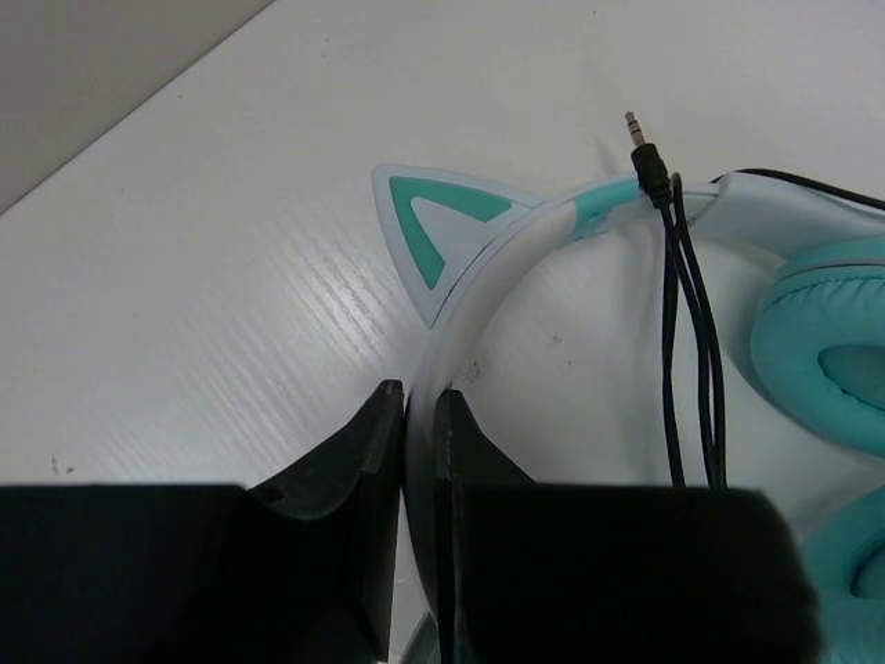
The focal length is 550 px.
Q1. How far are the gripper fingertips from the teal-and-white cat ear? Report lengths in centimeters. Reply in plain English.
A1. The teal-and-white cat ear lies roughly 5.5 cm from the fingertips.

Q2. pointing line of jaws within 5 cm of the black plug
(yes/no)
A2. No

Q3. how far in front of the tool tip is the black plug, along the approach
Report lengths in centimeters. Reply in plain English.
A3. The remaining forward travel before the fingers are even with the black plug is 7.2 cm.

